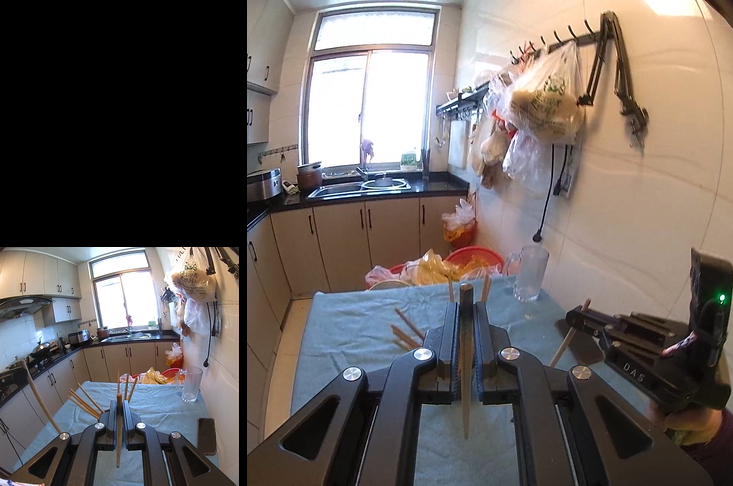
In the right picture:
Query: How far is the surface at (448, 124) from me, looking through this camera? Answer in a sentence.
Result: That's 169.4 centimetres.
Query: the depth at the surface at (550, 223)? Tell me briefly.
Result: 84.7 centimetres.
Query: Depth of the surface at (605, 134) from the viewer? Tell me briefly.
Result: Roughly 55.7 centimetres.
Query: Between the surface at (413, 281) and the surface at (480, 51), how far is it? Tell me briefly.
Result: About 151.0 centimetres apart.
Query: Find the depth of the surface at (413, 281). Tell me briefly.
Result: Approximately 96.2 centimetres.
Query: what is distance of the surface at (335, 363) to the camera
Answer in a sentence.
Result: It's about 34.9 centimetres away.
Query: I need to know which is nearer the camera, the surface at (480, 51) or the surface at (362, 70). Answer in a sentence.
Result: The surface at (480, 51) is closest.
